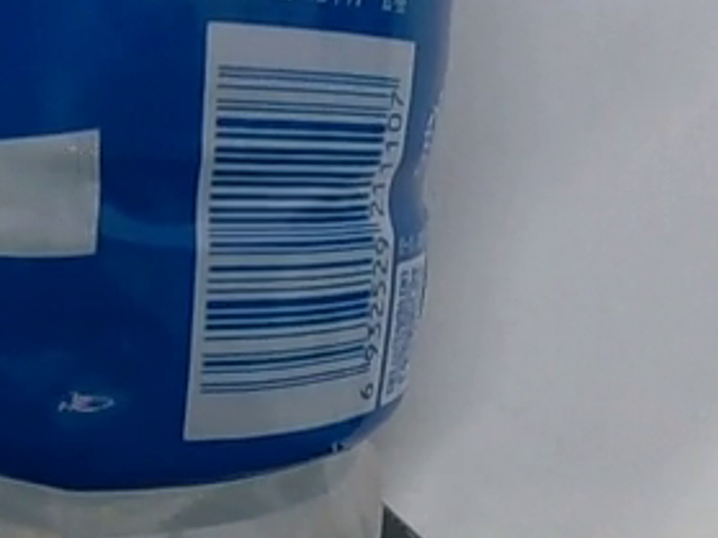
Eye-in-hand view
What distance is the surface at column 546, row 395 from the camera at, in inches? Approx. 6.4 inches.
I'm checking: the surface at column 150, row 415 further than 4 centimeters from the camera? Yes.
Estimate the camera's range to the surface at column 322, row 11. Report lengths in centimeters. Approx. 7.9 centimeters.
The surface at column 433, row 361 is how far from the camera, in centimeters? Approx. 15.7 centimeters.
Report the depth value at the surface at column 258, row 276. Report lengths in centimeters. Approx. 8.0 centimeters.
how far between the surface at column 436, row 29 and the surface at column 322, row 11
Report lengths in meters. Approx. 0.016 meters.
